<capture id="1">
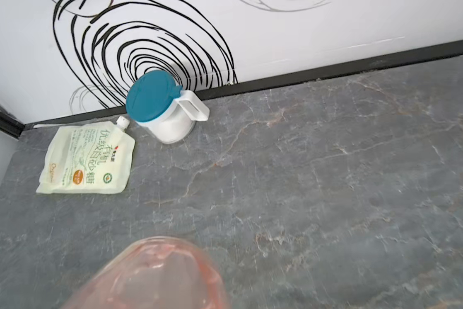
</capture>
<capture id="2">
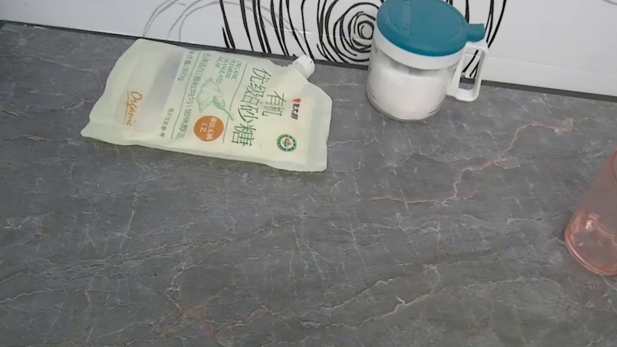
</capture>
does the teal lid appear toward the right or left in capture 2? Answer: Right.
